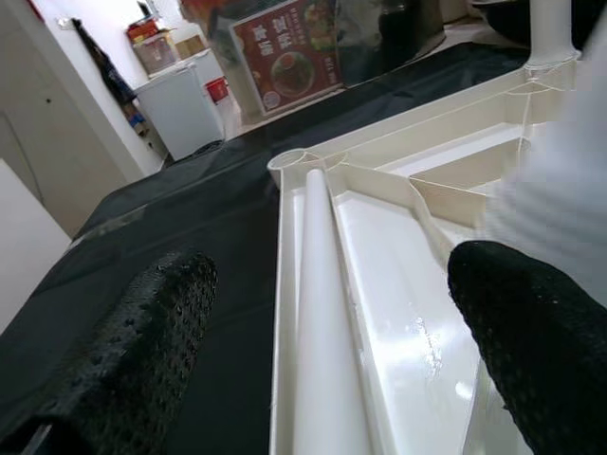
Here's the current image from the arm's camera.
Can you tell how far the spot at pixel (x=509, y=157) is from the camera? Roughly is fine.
By my estimate, the spot at pixel (x=509, y=157) is 0.27 m from the camera.
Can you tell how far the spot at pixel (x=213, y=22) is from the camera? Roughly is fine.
By my estimate, the spot at pixel (x=213, y=22) is 0.57 m from the camera.
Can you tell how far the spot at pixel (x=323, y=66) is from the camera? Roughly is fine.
By my estimate, the spot at pixel (x=323, y=66) is 0.65 m from the camera.
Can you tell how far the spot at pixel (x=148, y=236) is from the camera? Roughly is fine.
By my estimate, the spot at pixel (x=148, y=236) is 0.47 m from the camera.
